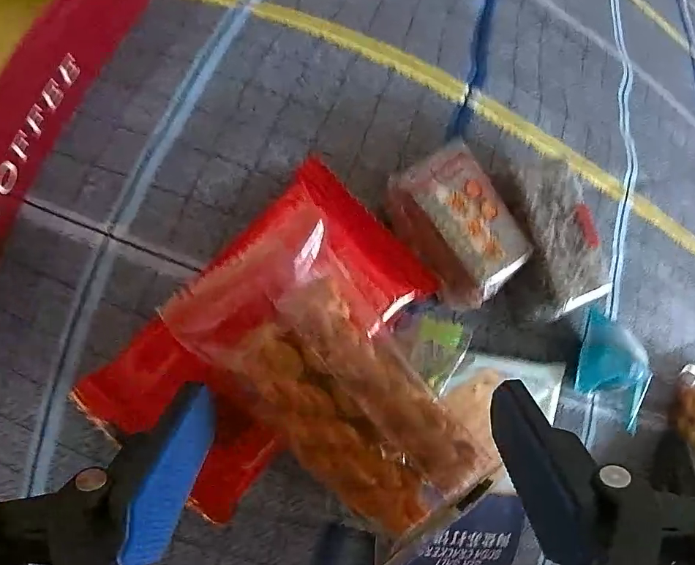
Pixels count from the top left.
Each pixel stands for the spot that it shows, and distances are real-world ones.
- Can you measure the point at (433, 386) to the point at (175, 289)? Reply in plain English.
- Between the point at (433, 386) and the point at (175, 289), the distance is 9.0cm.
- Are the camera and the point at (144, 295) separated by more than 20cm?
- no
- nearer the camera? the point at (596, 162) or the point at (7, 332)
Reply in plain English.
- From the camera's viewpoint, the closer of the point at (596, 162) and the point at (7, 332) is the point at (7, 332).
